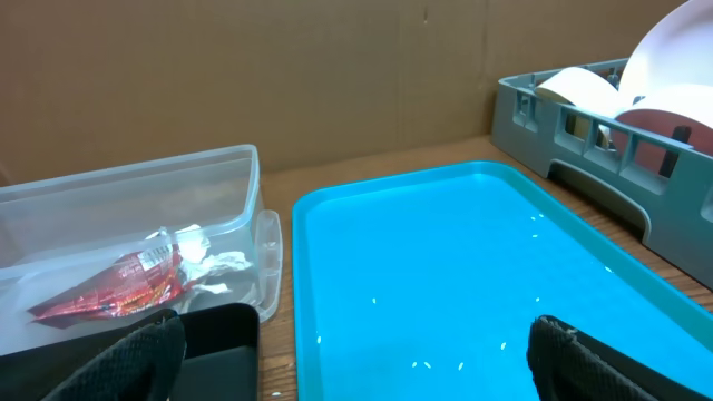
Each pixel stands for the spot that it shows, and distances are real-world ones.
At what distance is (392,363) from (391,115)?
0.424 metres

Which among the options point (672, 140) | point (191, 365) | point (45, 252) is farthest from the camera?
point (45, 252)

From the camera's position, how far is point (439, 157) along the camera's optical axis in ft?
1.922

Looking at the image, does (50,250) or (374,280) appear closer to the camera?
(374,280)

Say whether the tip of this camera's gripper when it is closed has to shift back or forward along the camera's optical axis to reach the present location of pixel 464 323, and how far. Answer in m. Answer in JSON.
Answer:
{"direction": "forward", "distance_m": 0.198}

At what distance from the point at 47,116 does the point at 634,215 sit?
2.501 feet

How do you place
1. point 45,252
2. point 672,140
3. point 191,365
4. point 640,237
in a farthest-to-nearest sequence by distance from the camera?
point 45,252 → point 640,237 → point 672,140 → point 191,365

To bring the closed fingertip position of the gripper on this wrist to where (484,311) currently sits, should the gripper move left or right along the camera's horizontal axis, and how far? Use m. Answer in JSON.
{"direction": "right", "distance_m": 0.107}

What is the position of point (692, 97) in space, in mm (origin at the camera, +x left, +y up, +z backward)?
(-299, 93, -320)

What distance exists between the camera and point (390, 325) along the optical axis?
0.300m

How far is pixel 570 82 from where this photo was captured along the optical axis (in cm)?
44.4

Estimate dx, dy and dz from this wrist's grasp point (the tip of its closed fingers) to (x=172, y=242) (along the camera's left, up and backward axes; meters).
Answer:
(0.138, 0.003, -0.176)

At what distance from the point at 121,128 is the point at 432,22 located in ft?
1.624

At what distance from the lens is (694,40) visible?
445 millimetres

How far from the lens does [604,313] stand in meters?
0.286

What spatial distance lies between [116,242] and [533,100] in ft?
1.895

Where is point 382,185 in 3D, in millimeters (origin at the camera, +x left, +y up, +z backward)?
(-36, 22, -506)

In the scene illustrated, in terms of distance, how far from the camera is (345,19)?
1.699ft

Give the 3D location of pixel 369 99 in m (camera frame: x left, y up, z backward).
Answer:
(-0.020, 0.164, -0.582)

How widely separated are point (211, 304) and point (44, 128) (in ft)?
1.428

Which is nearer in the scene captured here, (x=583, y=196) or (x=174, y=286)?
(x=174, y=286)

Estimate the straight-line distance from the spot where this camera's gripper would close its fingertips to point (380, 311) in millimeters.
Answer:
230

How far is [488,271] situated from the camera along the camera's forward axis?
13.48 inches

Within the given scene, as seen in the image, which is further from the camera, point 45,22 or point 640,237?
point 45,22

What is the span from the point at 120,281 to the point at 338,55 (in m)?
0.411

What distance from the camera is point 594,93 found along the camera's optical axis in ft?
1.422

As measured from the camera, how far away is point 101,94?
1.688ft
